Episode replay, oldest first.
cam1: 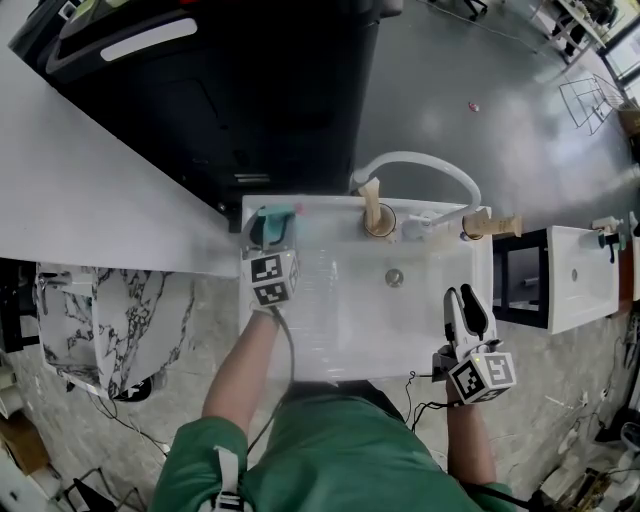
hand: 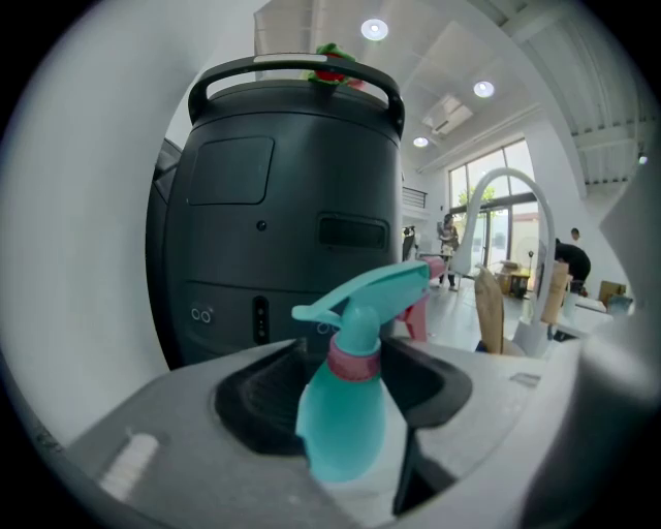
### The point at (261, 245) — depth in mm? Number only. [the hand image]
223

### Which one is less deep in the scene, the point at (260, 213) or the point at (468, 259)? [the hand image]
point at (468, 259)

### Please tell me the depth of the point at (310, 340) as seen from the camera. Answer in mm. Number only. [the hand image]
247

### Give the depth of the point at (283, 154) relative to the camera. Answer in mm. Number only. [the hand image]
218

